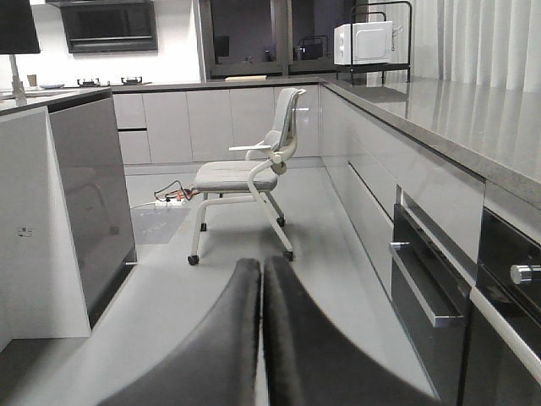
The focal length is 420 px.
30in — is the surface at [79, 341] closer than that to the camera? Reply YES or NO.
NO
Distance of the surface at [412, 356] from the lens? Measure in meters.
1.251m
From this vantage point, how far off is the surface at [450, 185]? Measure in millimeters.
956mm
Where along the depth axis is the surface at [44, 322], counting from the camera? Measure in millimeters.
1637mm
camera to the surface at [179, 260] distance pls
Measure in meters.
2.216m
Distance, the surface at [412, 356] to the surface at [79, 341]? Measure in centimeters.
120.4cm
